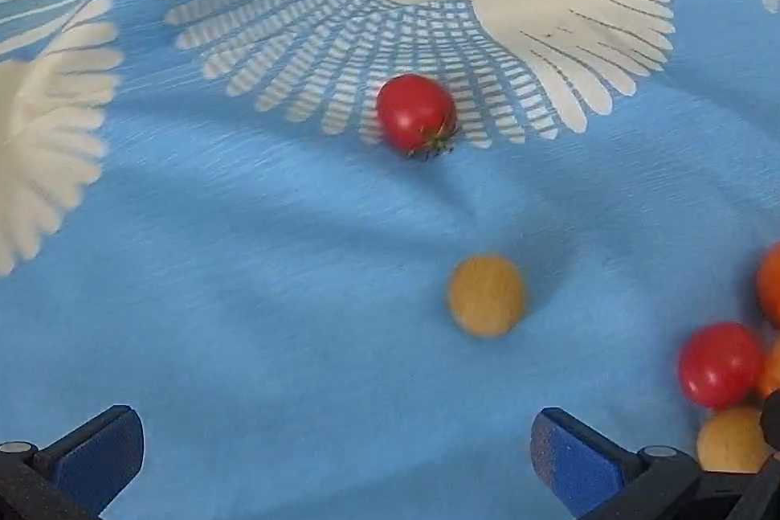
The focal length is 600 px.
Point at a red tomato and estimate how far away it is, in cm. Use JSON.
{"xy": [413, 109], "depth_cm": 22.3}
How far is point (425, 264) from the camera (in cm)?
21.2
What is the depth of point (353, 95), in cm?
25.1
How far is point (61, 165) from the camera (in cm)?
25.5
